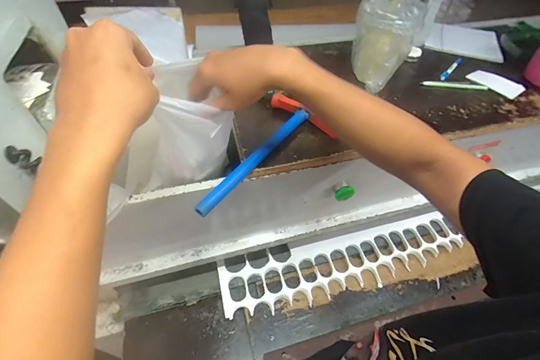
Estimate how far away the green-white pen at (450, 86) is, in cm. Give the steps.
Opposite edges: (420, 83), (487, 87)
True size across the view ≈ 14.9 cm
Size in pixels = √((487 − 420)² + (87 − 83)²) = 67 px
Focal length ≈ 280 px
Depth = focal length × true size / size in pixels = 280 × 14.9 / 67 = 62.3 cm
